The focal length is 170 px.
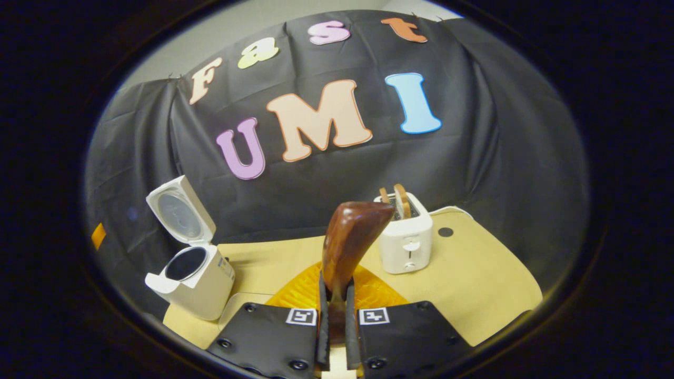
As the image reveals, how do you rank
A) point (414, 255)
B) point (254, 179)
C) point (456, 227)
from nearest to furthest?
point (414, 255), point (456, 227), point (254, 179)

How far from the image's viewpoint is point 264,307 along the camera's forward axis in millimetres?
63

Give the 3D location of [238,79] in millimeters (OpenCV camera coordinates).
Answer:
(-475, -628, 535)

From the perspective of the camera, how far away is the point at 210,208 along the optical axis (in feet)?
2.485

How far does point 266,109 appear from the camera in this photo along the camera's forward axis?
0.598 m

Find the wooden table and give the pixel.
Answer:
[474, 273]

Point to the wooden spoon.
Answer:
(353, 237)

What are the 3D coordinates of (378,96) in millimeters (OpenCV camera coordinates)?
(170, -441, 564)

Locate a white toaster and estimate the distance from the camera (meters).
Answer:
[408, 237], 0.335 meters

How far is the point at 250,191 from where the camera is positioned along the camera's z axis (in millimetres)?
753

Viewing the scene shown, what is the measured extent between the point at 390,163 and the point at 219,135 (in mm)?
816

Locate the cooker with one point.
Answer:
[192, 273]

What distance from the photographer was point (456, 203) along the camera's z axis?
25.51 inches

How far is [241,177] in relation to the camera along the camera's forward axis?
0.725 meters

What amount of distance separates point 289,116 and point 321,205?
0.463 metres

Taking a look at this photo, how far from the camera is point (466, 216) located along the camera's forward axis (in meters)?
0.513

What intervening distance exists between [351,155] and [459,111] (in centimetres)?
54.2

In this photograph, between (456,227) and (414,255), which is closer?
(414,255)

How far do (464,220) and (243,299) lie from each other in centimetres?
81.8

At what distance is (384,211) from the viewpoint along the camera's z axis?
0.082 m

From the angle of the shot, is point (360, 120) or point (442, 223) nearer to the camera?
point (442, 223)
